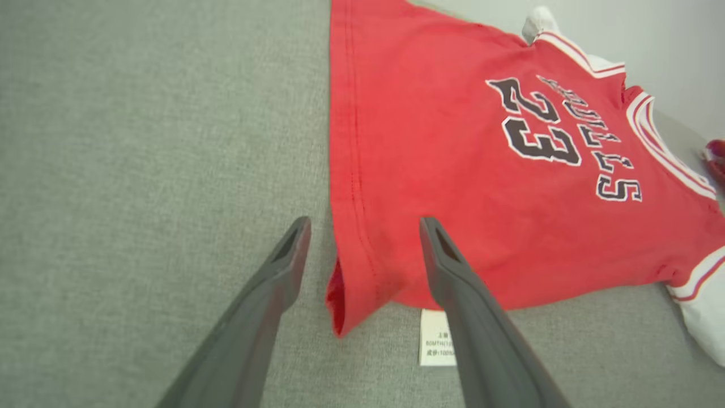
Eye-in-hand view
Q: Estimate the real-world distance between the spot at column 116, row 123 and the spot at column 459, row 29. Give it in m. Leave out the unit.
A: 0.28
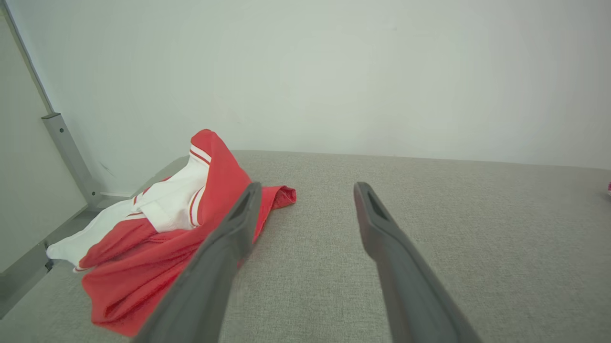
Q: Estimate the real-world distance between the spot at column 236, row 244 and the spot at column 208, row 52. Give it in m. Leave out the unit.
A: 0.59
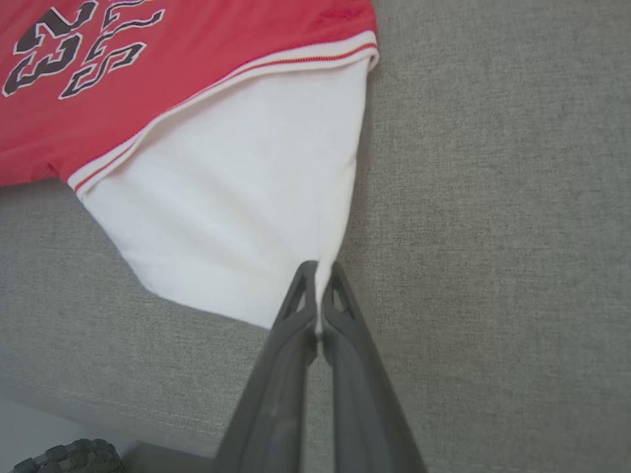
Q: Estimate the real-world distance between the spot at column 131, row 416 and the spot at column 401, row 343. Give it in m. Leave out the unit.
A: 0.14
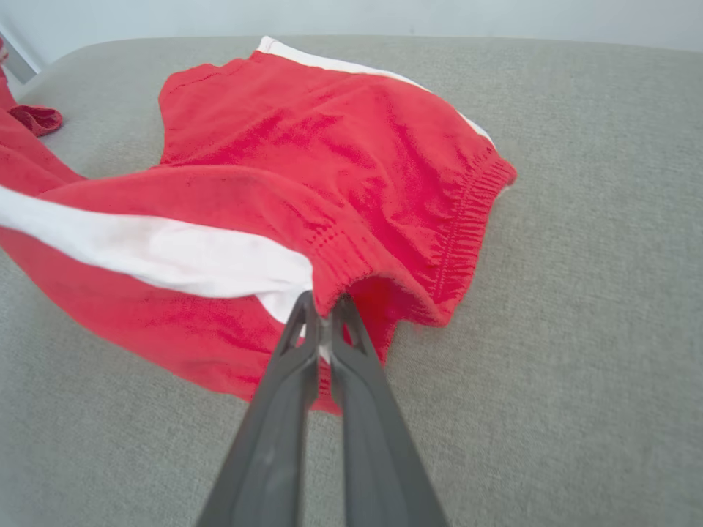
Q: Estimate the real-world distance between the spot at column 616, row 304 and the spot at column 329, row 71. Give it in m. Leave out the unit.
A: 0.25
